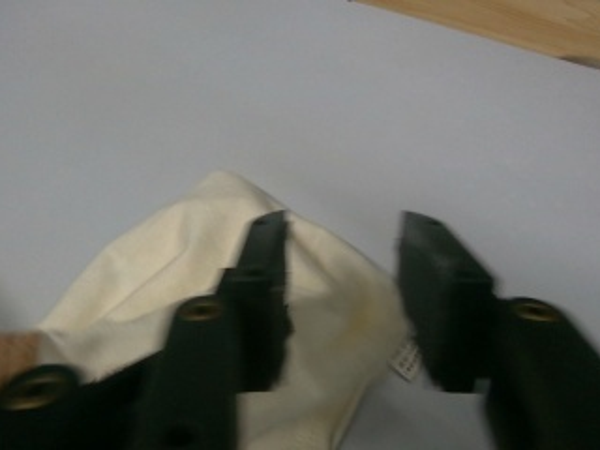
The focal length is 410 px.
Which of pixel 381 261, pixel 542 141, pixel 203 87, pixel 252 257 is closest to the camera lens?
pixel 252 257

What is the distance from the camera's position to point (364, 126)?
0.210 m

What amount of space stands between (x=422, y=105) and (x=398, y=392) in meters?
0.144

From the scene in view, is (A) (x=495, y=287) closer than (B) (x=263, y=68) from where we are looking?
Yes

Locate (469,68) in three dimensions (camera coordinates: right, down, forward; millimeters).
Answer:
(93, -86, 223)

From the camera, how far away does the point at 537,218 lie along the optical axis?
0.167 metres

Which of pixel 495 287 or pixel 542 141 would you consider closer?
pixel 495 287

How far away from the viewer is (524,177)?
0.586ft

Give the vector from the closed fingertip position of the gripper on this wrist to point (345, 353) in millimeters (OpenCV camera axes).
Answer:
(5, 36, 22)

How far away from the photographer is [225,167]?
210 mm

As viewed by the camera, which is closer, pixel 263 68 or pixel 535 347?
pixel 535 347

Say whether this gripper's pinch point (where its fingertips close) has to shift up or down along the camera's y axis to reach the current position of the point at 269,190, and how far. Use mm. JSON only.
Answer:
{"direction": "up", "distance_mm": 23}

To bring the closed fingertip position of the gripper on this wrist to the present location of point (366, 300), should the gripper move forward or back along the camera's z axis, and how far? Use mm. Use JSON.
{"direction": "forward", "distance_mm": 36}

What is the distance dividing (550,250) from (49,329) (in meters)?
0.203

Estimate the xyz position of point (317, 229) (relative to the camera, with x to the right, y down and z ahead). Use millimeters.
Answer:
(8, 2, 173)

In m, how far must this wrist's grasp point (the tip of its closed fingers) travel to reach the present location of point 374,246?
0.062

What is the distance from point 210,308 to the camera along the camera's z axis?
0.072 m

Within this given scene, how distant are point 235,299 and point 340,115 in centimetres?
16.4

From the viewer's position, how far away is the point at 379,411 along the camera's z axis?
0.135 meters

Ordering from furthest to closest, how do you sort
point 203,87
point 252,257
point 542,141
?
point 203,87 → point 542,141 → point 252,257

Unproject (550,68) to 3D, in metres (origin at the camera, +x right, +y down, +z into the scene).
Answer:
(0.133, -0.084, 0.215)

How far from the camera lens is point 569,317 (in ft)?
0.218

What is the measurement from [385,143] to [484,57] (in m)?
0.085

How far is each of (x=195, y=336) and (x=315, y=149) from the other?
155 mm

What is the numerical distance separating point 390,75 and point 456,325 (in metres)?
0.188

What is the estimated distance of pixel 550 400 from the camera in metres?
0.051

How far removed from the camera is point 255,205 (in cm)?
17.9
